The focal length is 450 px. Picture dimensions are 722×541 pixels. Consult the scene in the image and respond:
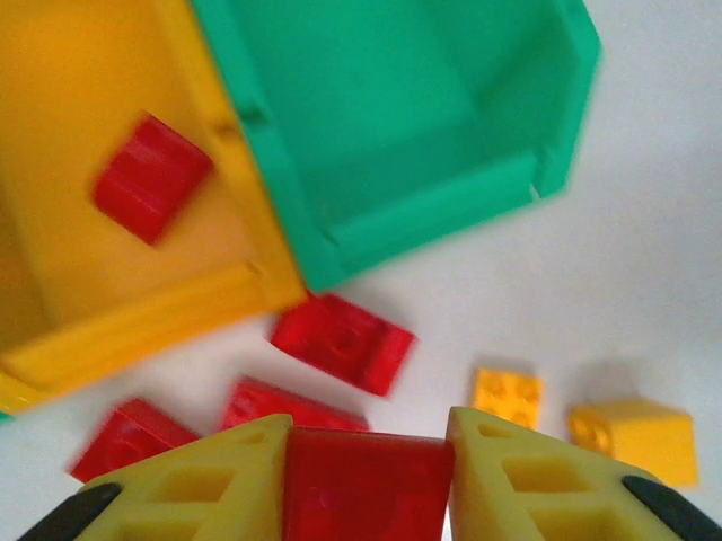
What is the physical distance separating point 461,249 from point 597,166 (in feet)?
0.281

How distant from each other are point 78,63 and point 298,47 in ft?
0.334

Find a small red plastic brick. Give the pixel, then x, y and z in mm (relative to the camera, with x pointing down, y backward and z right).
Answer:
[367,496], at (43, -84, 1)

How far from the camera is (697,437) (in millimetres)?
227

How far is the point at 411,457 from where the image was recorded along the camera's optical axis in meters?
0.083

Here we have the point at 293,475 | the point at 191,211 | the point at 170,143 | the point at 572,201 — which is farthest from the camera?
the point at 572,201

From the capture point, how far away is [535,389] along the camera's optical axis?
0.210 meters

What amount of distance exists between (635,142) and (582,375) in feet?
0.412

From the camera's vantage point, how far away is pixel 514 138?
0.193m

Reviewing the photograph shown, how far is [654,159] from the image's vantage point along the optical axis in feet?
0.762

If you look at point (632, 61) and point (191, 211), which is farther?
point (632, 61)

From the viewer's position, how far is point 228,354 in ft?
0.679

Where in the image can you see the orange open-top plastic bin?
[135, 327]

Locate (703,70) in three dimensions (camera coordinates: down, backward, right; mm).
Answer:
(-108, -237, 185)

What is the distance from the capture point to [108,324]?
158mm

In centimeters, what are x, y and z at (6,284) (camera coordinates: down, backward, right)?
(0.6, -17.8, -14.4)

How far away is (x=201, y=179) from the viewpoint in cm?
19.2

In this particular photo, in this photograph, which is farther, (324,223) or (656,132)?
(656,132)

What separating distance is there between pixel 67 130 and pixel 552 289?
24.4 centimetres
